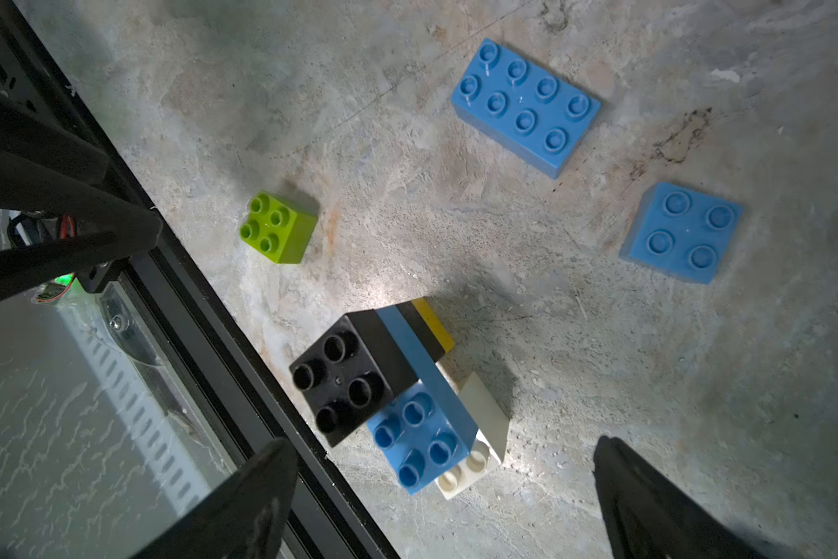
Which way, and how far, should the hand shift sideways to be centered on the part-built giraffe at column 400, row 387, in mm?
Left: 15 millimeters.
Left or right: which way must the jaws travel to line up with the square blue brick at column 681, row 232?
Right.
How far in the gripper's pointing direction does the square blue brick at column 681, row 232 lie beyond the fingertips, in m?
~0.062 meters.
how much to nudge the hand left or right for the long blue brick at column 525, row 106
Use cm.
Right: 3.8 centimeters.
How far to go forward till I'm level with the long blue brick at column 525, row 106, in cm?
~9.7 centimeters.
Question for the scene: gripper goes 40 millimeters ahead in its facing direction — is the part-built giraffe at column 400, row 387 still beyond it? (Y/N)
N.
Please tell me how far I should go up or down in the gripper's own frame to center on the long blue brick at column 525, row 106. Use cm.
Up: 8.8 centimeters.
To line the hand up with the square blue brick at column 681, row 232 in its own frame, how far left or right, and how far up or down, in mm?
Right: 99 millimeters, then up: 45 millimeters.
